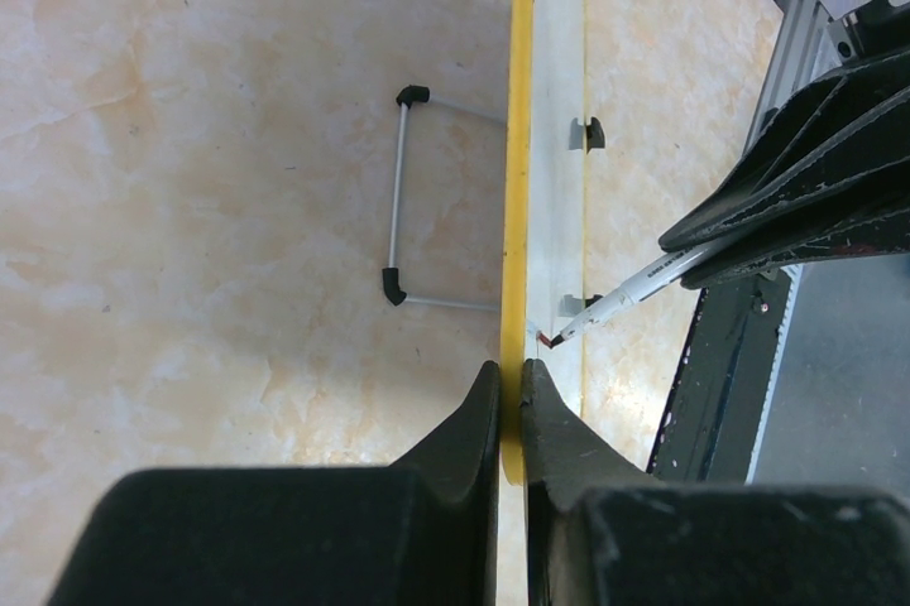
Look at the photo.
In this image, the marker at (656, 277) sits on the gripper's right.
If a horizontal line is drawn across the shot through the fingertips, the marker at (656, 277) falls above it.
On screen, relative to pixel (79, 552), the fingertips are higher.
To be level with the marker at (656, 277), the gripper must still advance 5.6cm.
